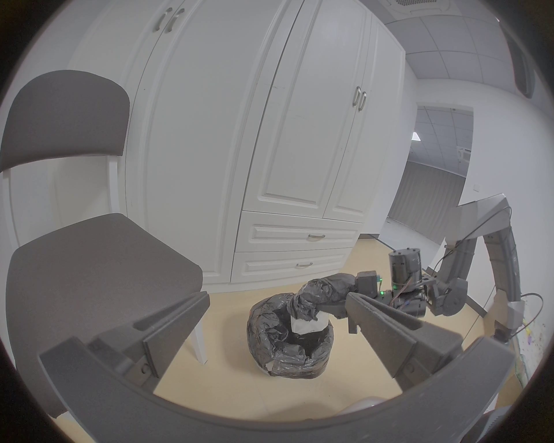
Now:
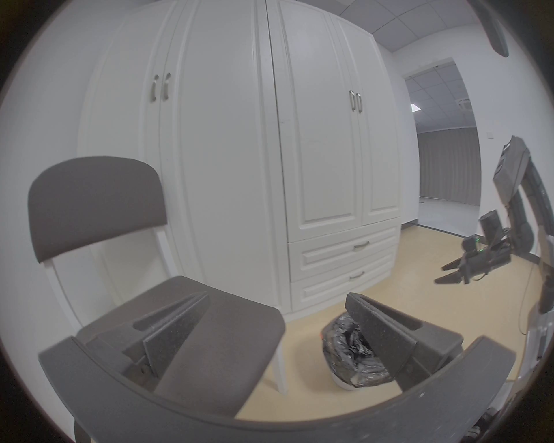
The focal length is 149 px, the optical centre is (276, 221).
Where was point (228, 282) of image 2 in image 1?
[170, 234]
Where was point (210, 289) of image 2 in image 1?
[143, 232]
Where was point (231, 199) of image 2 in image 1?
[194, 147]
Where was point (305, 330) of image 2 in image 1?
[239, 305]
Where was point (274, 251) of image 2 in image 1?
[225, 215]
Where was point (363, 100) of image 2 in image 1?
[367, 101]
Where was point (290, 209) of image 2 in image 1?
[253, 176]
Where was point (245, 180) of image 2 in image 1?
[215, 132]
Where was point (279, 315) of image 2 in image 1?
[199, 273]
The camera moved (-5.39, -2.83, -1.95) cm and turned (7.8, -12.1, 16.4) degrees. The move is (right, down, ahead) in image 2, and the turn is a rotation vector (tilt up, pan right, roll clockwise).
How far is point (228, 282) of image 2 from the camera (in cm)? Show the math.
Same point in image 1: (170, 234)
Lens distortion: too large to triangulate
Estimated depth ~ 52.9 cm
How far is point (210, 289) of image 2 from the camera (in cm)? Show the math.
Same point in image 1: (143, 232)
Lens distortion: too large to triangulate
Estimated depth ~ 33.2 cm
